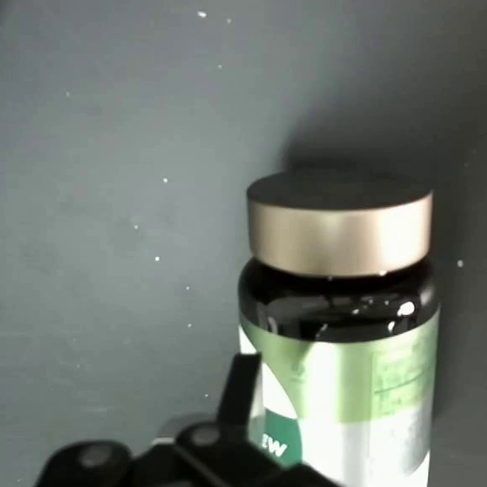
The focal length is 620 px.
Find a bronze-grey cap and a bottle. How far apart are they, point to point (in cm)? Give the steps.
Bronze-grey cap: pixel (339, 222), depth ≈ 17.2 cm
Bottle: pixel (336, 285), depth ≈ 18.2 cm
Gap in the image plane ≈ 1.7 cm
Depth gap = 18.2 - 17.2 = 1.0 cm
Distance = sqrt(gap in the image plane^2 + depth gap^2) = sqrt(1.7^2 + 1.0^2) = 2.0 cm
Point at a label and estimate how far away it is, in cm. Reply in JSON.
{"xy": [344, 393], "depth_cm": 19.1}
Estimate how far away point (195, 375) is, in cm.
25.7
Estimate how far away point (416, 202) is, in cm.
18.1
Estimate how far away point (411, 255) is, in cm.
18.7
